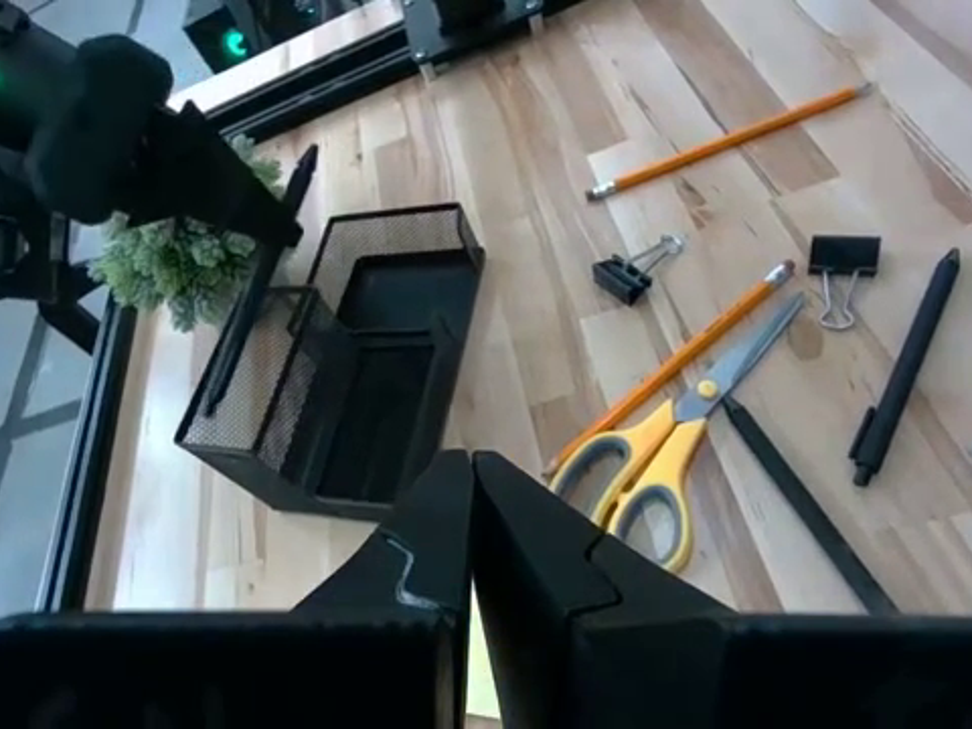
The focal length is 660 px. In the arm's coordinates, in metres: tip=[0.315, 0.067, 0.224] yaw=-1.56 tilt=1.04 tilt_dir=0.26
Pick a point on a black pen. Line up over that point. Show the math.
Black pen: at (869, 448)
Where the gripper would land: (655, 709)
Offset right in the picture ≈ 0.119 m
Offset up in the picture ≈ 0.101 m
Picture right, in the arm's axes = (cos(yaw), sin(yaw)) = (cos(-1.56), sin(-1.56)) = (0.011, -1.000)
Picture up, in the arm's axes = (-sin(yaw), cos(yaw)) = (1.000, 0.011)
Move = offset right × picture right + offset up × picture up = 0.119 × (0.011, -1.000) + 0.101 × (1.000, 0.011) = (0.102, -0.118) m
Target = tip + move = (0.315, 0.067) + (0.102, -0.118) = (0.417, -0.051) m
Distance to move = √(0.102² + (-0.118)²) = 0.156 m
Lined up before moving (within 0.02 m)? 0.156 ≥ 0.02, so no
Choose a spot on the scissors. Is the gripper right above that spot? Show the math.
Scissors: at (630, 462)
Where the gripper would land: (655, 709)
Offset right in the picture ≈ 0.012 m (measured in the arm's xy plane; from this camera angle, the point appears left of the landing spot)
Offset up in the picture ≈ 0.115 m
Picture right, in the arm's axes = (cos(yaw), sin(yaw)) = (cos(-1.56), sin(-1.56)) = (0.011, -1.000)
Picture up, in the arm's axes = (-sin(yaw), cos(yaw)) = (1.000, 0.011)
Move = offset right × picture right + offset up × picture up = 0.012 × (0.011, -1.000) + 0.115 × (1.000, 0.011) = (0.115, -0.011) m
Target = tip + move = (0.315, 0.067) + (0.115, -0.011) = (0.430, 0.056) m
Distance to move = √(0.115² + (-0.011)²) = 0.116 m
Lined up (within 0.02 m)? 0.116 ≥ 0.02, so no
